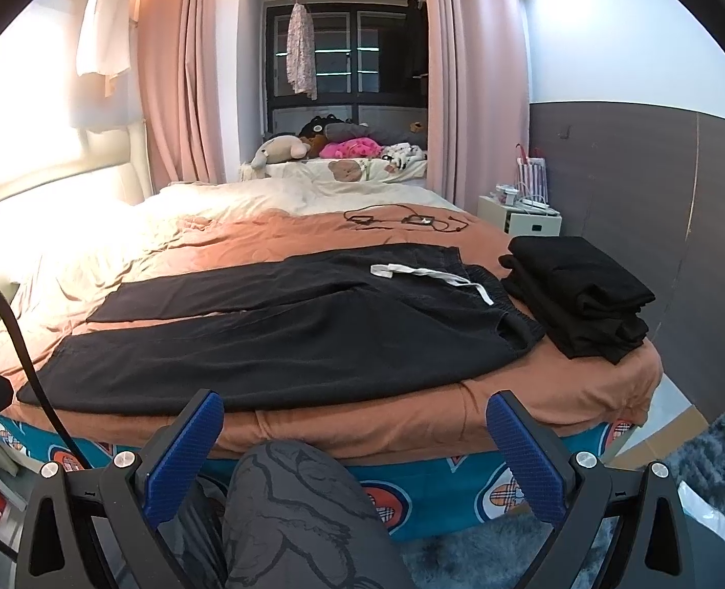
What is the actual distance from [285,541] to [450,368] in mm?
319

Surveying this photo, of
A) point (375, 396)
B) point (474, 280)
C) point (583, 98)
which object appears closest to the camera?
point (375, 396)

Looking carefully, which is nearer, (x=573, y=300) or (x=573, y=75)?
(x=573, y=300)

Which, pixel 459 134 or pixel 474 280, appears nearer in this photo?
pixel 474 280

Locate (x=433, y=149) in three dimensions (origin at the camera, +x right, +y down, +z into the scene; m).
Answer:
(0.439, -0.897, 1.817)

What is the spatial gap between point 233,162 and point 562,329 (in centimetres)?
176.2

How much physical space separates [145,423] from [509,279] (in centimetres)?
75.3

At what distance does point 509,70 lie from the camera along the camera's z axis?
1533 millimetres

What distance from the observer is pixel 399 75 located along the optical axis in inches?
93.64

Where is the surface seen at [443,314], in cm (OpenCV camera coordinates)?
(14.5, 3.6, 56.4)

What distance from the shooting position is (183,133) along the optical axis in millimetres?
1422

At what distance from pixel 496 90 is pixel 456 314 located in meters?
1.81

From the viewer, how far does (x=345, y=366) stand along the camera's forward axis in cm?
45.4

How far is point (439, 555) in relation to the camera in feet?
1.76

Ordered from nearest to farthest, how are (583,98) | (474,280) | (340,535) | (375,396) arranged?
(340,535) < (375,396) < (474,280) < (583,98)

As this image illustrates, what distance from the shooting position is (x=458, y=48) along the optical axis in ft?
4.96

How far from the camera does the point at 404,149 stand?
79.19 inches

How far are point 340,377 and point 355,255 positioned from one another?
0.44 m

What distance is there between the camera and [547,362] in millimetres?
477

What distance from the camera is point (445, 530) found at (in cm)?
50.4

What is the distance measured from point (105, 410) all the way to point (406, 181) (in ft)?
6.70

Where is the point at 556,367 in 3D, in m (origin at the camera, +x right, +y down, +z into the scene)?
(0.332, 0.122, 0.467)
